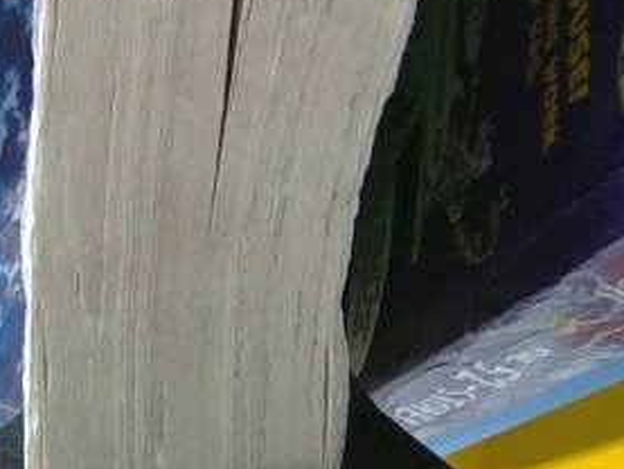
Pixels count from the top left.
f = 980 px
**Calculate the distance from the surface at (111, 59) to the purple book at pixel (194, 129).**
0.8 centimetres.

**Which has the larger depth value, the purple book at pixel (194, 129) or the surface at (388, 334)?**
The surface at (388, 334).

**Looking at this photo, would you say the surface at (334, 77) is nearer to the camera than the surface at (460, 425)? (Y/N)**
Y.

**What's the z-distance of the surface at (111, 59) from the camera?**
7.3 centimetres.

